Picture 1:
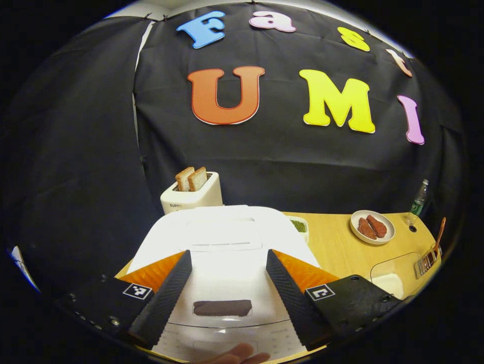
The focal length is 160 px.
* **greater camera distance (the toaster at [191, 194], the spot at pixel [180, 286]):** The toaster at [191, 194].
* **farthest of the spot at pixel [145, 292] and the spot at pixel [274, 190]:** The spot at pixel [274, 190].
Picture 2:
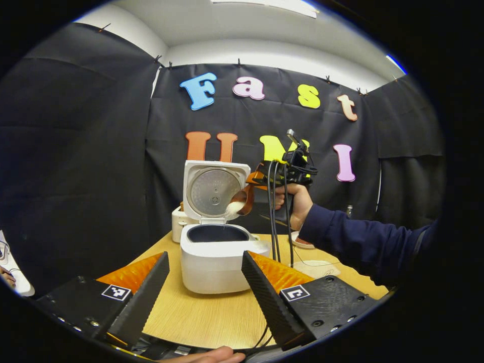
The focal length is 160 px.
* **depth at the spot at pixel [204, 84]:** 89.3 cm.
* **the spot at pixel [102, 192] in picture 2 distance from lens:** 53.8 cm.
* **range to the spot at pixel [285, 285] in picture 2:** 8.3 cm.
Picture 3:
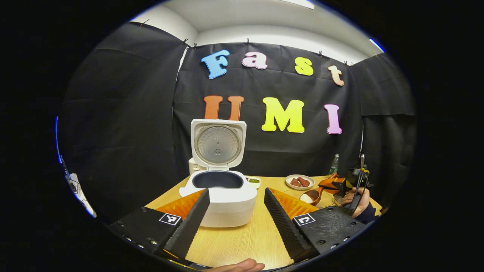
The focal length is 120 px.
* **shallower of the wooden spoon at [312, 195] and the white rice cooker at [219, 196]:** The white rice cooker.
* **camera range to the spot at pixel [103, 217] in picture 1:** 45.5 cm.
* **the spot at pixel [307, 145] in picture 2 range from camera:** 97.5 cm.
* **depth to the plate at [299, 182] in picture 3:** 65.5 cm.
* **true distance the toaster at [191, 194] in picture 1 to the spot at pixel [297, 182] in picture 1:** 42.1 cm.
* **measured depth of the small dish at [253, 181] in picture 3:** 68.0 cm.
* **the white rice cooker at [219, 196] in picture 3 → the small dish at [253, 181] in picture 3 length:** 44.3 cm.
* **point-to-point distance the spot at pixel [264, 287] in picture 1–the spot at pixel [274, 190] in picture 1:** 53.3 cm.
